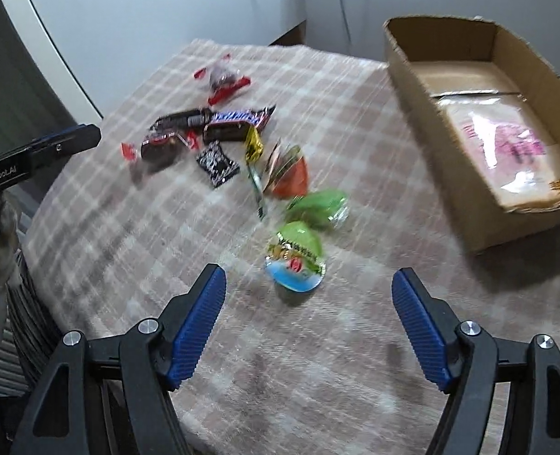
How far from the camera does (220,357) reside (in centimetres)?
17.3

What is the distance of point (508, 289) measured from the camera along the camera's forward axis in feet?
0.474

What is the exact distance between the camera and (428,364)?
0.231 feet

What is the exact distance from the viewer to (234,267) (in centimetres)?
20.2

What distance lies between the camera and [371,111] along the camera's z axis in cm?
24.7

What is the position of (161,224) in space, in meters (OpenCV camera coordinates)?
(-0.105, 0.000, 0.237)

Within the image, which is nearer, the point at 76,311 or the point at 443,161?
the point at 443,161

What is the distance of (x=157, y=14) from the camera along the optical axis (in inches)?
13.99

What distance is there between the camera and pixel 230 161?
0.816ft

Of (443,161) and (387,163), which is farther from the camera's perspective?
(387,163)

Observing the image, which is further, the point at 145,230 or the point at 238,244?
the point at 145,230

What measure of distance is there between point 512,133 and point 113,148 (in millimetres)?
432

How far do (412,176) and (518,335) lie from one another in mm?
148

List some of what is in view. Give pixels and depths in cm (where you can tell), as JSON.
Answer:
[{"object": "open cardboard box", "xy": [535, 223], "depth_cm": 11.5}, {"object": "red-ended packet", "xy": [224, 83], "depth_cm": 29.1}, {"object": "clear pink-printed pack", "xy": [508, 149]}, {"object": "black patterned packet", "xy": [217, 165], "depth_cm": 24.8}, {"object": "green-lidded cup snack", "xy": [298, 260], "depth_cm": 17.5}, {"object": "table", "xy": [351, 366], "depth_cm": 15.3}]

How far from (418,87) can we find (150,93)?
0.375 m

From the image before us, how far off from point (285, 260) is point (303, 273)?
1.4 cm

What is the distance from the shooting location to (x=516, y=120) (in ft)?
0.518

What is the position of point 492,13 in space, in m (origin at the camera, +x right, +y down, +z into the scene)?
(0.443, -0.443, 0.339)
